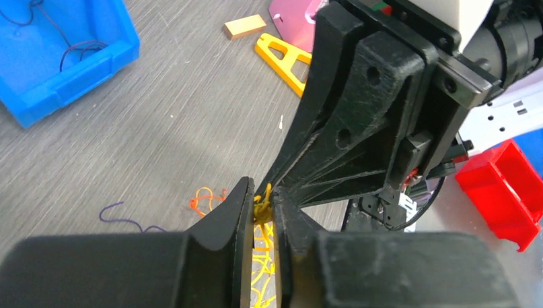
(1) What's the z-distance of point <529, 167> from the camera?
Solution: 562 mm
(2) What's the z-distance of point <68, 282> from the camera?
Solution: 31 mm
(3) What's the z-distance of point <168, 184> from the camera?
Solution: 356 mm
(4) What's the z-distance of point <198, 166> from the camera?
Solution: 379 mm
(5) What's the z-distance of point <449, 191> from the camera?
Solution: 566 mm
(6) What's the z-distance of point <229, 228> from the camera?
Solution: 84 mm
